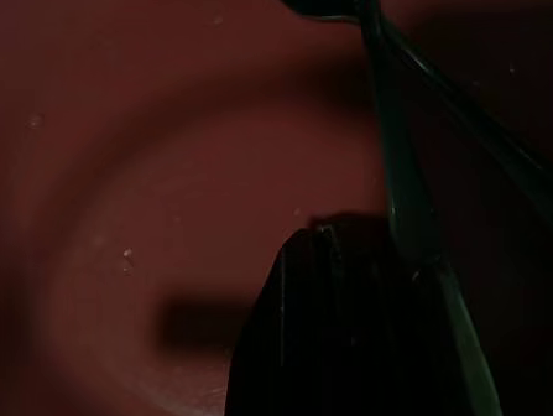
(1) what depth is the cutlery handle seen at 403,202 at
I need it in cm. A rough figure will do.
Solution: Approximately 9 cm.
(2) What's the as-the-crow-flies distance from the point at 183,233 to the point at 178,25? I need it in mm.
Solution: Approximately 51 mm.
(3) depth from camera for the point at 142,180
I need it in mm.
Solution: Approximately 123 mm.
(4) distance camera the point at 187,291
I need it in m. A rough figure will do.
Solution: Approximately 0.12 m.
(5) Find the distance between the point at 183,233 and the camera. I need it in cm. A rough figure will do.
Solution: Approximately 12 cm.
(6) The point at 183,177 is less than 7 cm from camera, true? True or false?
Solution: False.
